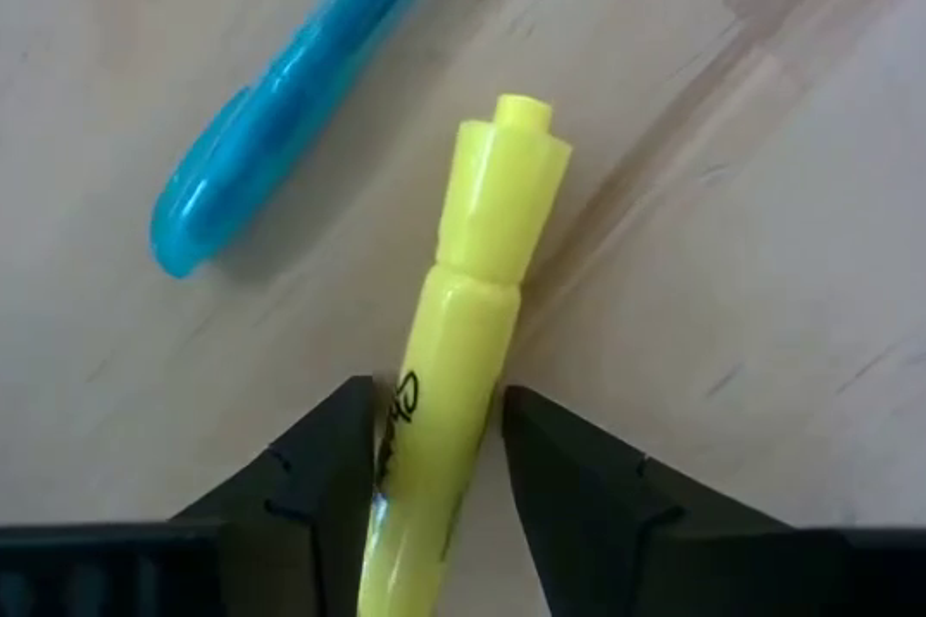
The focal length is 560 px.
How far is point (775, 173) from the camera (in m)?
0.090
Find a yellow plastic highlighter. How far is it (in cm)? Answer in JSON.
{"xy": [464, 324], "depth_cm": 7.9}
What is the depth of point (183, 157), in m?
0.089
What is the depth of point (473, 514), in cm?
10.4
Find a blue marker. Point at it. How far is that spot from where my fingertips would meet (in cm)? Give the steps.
Where the fingertips would meet: at (442, 409), depth ≈ 11.0 cm
Blue marker: at (249, 152), depth ≈ 8.3 cm
Ahead = object depth - fingertip depth = 8.3 - 11.0 = -2.7 cm
Right of the fingertips ≈ -3.1 cm
Down from the fingertips ≈ -4.3 cm
Straight-line distance = √(ahead² + right² + down²) = √((-2.7)² + (-3.1)² + (-4.3)²) = 5.9 cm
